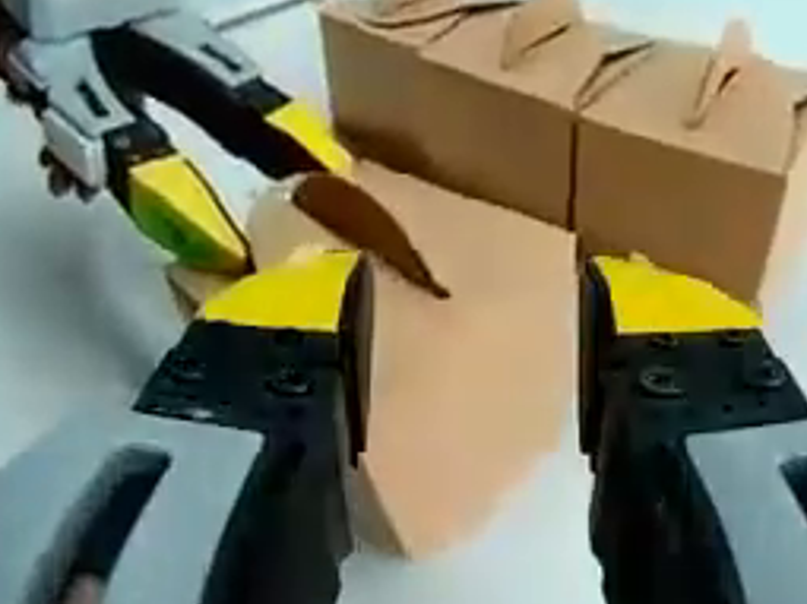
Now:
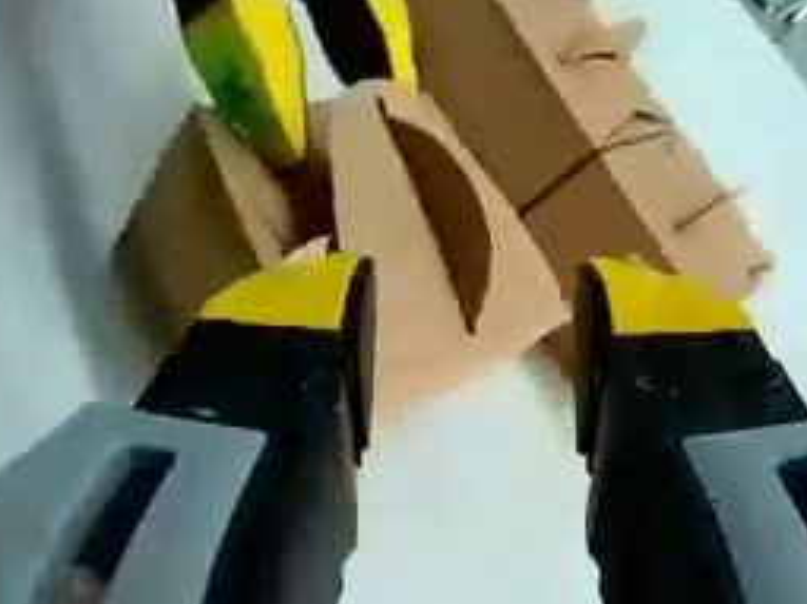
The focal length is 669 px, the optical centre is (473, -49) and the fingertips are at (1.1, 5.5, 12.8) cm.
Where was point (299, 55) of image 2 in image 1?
[205, 186]
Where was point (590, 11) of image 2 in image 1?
[516, 11]
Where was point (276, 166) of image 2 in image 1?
[232, 272]
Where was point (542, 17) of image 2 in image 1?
[474, 44]
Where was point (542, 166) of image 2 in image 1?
[553, 161]
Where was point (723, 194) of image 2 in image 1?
[732, 64]
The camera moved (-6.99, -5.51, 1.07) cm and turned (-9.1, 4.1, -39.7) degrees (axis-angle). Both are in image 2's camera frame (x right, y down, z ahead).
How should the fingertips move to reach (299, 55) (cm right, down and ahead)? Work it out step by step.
In image 1: (205, 186)
Lens distortion: too large to triangulate
Estimated depth ≈ 17.9 cm
Right of the camera ≈ -4.8 cm
Down from the camera ≈ 2.9 cm
Offset = (right, down, depth) - fingertips = (-4.8, 2.9, 17.9) - (1.1, 5.5, 12.8) = (-5.9, -2.6, 5.1) cm
Between the fingers? no
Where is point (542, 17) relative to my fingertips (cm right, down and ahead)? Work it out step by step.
In image 1: (474, 44)
Lens distortion: small
Corrected for the turn = (474, 44) rotated by (9.1, -4.1, 39.7) degrees = (406, -91)
Parallax in x = 406 - 542 = -136 px
Pixels from centre = 406 - 473 = -67 px
Depth = (focal length * move right - pixels from centre * move ahead) / parallax = (669 * (-6.99) - (-67) * 1.07) / (-136) = (-4676.31 - (-71.69)) / (-136) = -4604.62 / (-136) = 33.9 cm
Right of the camera = (x - centre x) * depth / focal length = (542 - 473) * 33.9 / 669 = 3.5 cm
Down from the camera = (y - centre y) * depth / focal length = (17 - (-49)) * 33.9 / 669 = 3.3 cm
Offset = (right, down, depth) - fingertips = (3.5, 3.3, 33.9) - (1.1, 5.5, 12.8) = (2.4, -2.2, 21.1) cm
Between the fingers? no
